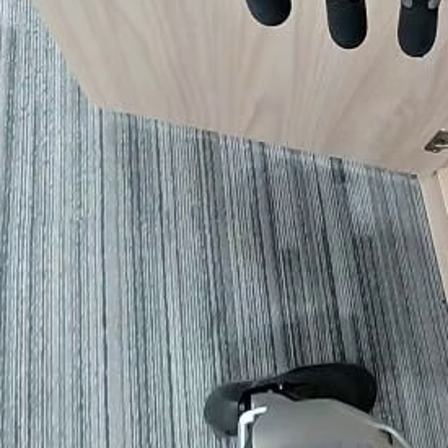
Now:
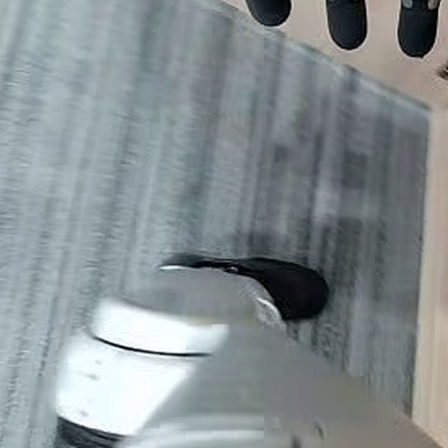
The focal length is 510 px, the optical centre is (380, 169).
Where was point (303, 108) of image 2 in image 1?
[301, 208]
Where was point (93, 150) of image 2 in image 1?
[109, 306]
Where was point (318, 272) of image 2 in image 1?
[359, 365]
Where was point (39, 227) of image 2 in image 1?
[73, 400]
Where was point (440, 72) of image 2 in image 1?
[426, 146]
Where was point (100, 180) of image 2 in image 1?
[122, 334]
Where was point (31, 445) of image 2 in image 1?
out of view
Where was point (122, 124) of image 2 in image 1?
[132, 271]
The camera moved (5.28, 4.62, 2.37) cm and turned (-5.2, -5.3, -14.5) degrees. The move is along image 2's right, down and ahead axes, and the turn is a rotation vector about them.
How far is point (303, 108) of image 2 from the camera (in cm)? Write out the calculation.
Same point in image 1: (301, 208)
Lens distortion: small
With the camera's turn undone = (301, 208) rotated by (5.2, 5.3, 14.5) degrees = (347, 147)
Parallax in x = 347 - 303 = 44 px
Pixels from centre = 347 - 380 = -33 px
Depth = (focal length * move right - pixels from centre * move ahead) / parallax = (510 * 5.28 - (-33) * 2.37) / 44 = (2692.8 - (-78.21)) / 44 = 2771.01 / 44 = 63.0 cm
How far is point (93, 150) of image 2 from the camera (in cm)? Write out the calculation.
Same point in image 1: (109, 306)
Lens distortion: small
With the camera's turn undone = (109, 306) rotated by (5.2, 5.3, 14.5) degrees = (151, 191)
Parallax in x = 151 - 93 = 58 px
Pixels from centre = 151 - 380 = -229 px
Depth = (focal length * move right - pixels from centre * move ahead) / parallax = (510 * 5.28 - (-229) * 2.37) / 58 = (2692.8 - (-542.73)) / 58 = 3235.53 / 58 = 55.8 cm
